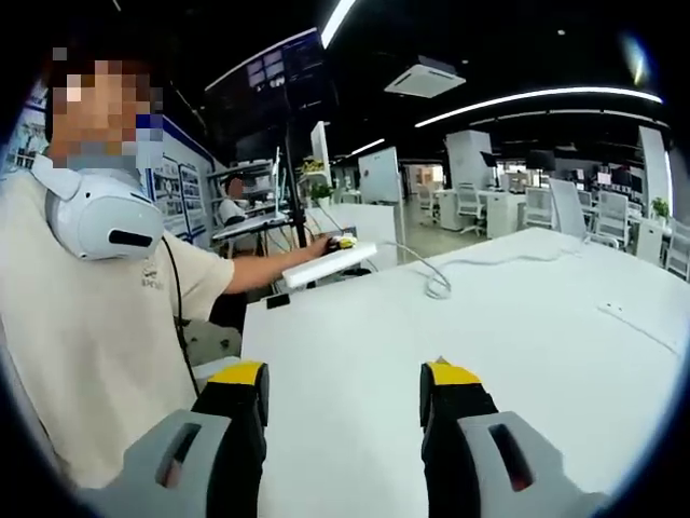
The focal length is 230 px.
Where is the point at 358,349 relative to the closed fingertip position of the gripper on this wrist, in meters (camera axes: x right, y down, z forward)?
(0.008, 0.059, 0.159)

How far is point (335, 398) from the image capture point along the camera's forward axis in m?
0.210

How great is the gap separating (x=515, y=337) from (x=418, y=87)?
11.665 ft

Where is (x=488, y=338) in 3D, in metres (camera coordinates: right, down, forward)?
(0.198, 0.104, 0.253)

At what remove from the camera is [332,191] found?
3.171 meters

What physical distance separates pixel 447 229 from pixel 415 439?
14.627ft

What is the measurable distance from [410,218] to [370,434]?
209.71 inches

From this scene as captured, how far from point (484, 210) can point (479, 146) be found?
10.486ft

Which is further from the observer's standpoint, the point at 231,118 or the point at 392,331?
the point at 231,118

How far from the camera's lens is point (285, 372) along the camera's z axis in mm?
253

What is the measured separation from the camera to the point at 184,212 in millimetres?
2561

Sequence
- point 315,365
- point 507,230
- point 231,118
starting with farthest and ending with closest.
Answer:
point 507,230 → point 231,118 → point 315,365

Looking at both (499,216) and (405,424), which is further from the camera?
(499,216)

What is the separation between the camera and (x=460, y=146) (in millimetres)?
5039

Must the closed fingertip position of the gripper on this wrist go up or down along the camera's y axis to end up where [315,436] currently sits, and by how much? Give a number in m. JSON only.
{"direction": "down", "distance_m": 0.105}

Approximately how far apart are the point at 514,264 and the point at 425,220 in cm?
466.8

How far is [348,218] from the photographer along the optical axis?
196.2 cm

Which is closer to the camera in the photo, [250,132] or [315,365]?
[315,365]

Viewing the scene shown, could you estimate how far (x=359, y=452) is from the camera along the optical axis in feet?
0.470

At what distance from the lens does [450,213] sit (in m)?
3.823

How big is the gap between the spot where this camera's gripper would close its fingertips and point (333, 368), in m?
0.149

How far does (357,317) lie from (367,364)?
0.111 m

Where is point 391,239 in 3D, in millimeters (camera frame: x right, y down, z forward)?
(439, -217, 2064)

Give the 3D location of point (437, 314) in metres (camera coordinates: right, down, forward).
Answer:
(0.148, 0.083, 0.336)

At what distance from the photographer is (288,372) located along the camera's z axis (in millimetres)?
253

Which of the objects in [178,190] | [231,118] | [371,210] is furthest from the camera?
[178,190]

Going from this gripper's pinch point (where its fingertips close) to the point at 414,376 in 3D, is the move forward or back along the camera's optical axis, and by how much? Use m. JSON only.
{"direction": "forward", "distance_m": 0.097}
